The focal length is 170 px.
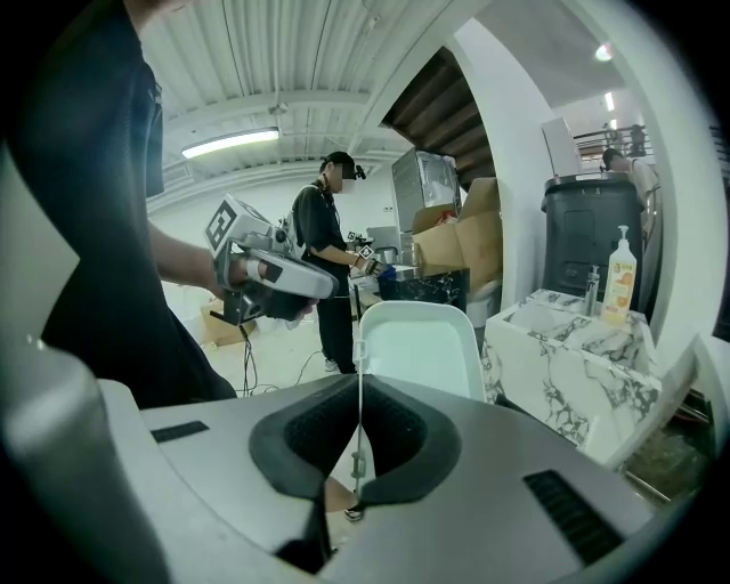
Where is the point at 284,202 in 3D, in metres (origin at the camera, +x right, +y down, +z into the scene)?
(-1.562, -1.689, 3.012)

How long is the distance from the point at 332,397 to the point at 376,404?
0.03 meters

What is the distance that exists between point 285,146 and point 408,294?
3.18 meters

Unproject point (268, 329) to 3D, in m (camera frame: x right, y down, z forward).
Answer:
(-1.534, 0.651, 2.532)

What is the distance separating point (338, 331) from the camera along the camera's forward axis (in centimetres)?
126.1

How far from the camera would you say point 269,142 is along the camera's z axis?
6.597 ft

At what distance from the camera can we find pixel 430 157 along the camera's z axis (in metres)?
1.50

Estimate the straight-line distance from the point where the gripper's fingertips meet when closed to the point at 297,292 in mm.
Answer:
108

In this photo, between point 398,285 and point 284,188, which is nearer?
point 398,285

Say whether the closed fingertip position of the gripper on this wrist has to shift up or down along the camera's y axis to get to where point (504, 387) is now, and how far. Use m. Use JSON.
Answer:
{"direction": "down", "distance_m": 0.228}

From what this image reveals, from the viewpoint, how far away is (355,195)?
319.2 cm

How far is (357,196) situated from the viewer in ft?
10.53

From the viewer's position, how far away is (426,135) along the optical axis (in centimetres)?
190.9

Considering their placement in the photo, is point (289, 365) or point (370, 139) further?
point (370, 139)

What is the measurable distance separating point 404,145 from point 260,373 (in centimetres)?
393.4

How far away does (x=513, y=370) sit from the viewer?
0.34m

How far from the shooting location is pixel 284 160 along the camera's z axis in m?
2.66

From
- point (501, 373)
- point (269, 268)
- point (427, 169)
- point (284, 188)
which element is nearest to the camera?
point (269, 268)

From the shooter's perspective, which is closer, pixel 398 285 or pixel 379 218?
pixel 398 285

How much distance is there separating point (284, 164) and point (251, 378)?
3399mm

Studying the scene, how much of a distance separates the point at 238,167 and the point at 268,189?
2.375 feet

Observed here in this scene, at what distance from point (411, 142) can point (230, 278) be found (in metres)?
2.84

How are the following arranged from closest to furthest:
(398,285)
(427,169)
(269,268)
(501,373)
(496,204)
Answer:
(269,268), (501,373), (398,285), (496,204), (427,169)

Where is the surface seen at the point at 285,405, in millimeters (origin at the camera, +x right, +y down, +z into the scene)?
(-33, 50, 62)

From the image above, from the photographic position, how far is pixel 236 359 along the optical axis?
1.76 m

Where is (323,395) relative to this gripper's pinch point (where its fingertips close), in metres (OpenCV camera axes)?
(-0.013, 0.000, -0.030)

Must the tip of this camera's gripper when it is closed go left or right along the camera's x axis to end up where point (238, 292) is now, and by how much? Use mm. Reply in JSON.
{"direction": "left", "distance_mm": 150}
